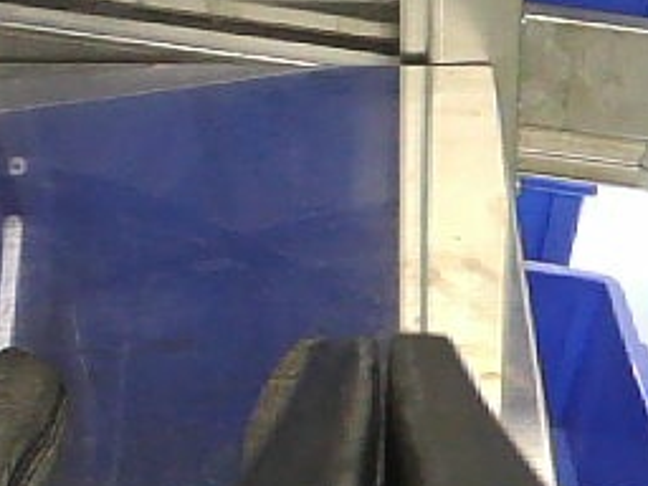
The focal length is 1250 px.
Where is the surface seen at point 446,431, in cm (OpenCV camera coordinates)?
(1.0, 1.4, 9.8)

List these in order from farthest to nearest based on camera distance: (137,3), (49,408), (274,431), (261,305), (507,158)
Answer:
(137,3), (507,158), (261,305), (49,408), (274,431)

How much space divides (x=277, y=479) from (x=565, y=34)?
2.072 ft

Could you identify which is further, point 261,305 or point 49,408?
point 261,305

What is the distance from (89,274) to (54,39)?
0.233 meters

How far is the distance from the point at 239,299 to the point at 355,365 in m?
0.347

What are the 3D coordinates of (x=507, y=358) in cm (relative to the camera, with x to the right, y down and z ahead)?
(6.1, 3.8, 41.9)

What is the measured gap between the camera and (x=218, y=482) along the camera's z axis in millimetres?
373

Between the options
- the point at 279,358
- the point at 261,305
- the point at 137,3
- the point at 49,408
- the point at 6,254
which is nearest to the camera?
the point at 49,408

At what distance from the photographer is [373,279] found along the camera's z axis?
0.467m

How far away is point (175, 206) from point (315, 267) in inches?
3.05

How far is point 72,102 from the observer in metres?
0.619

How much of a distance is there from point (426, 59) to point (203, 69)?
11.7 centimetres

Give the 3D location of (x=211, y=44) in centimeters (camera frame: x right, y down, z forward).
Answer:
(-6.1, -10.7, 67.8)

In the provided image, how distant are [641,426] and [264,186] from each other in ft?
2.185

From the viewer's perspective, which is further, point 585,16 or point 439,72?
point 585,16

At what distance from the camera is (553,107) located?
71.8 centimetres

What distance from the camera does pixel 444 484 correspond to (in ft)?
0.299

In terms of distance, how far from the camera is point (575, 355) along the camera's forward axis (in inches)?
50.33

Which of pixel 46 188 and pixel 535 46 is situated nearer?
pixel 46 188

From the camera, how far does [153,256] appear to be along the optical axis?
0.485m

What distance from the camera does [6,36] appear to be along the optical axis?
0.667 metres

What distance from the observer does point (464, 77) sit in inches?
25.03
